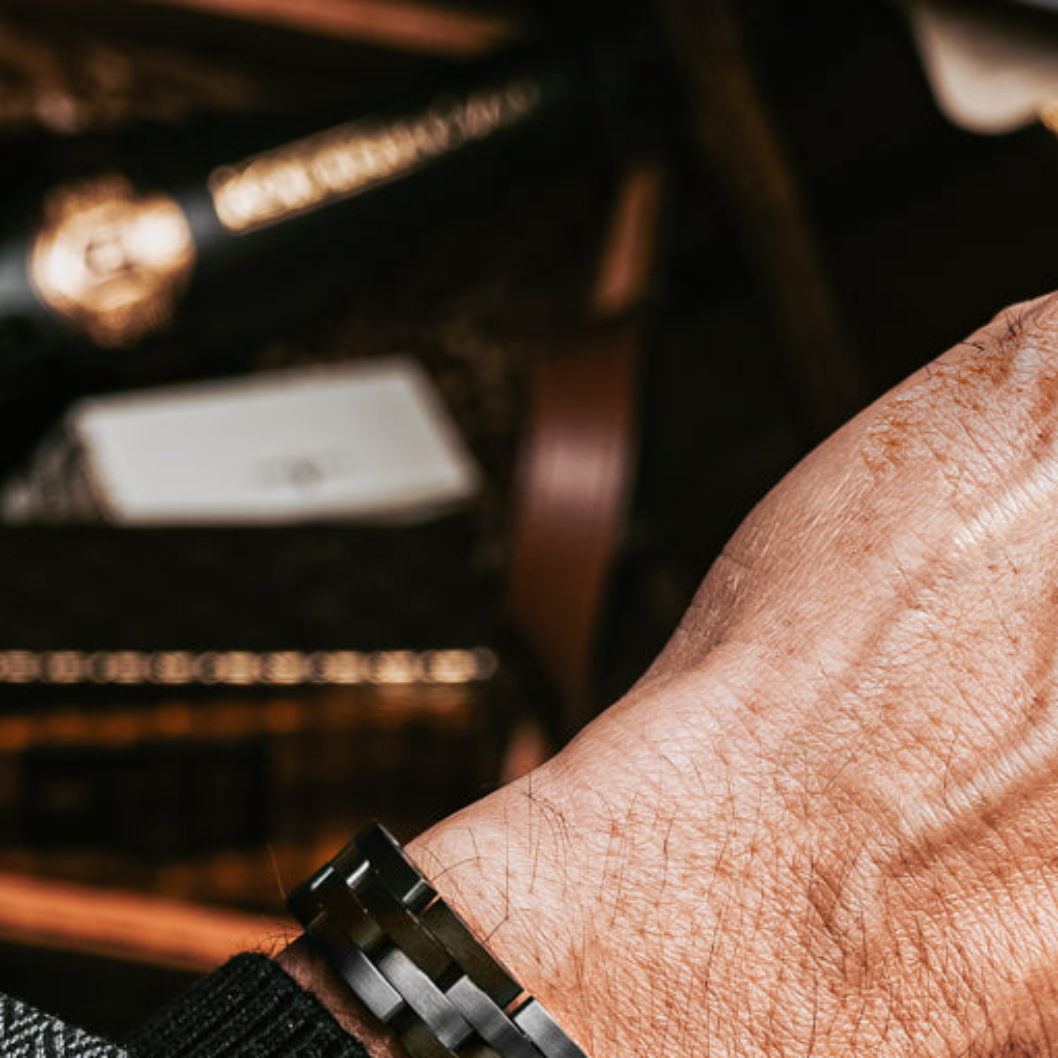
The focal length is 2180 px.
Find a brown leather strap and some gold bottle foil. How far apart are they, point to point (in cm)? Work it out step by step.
Brown leather strap: pixel (581, 463), depth ≈ 37.5 cm
Gold bottle foil: pixel (113, 260), depth ≈ 44.1 cm
Difference across the image ≈ 10.7 cm
Depth difference = 44.1 - 37.5 = 6.6 cm
Total distance = √(difference across the image² + depth difference²) = √(10.7² + 6.6²) = 12.6 cm
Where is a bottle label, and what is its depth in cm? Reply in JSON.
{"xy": [364, 156], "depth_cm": 44.8}
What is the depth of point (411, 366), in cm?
45.7
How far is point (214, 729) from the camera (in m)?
0.40
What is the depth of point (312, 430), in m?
0.44
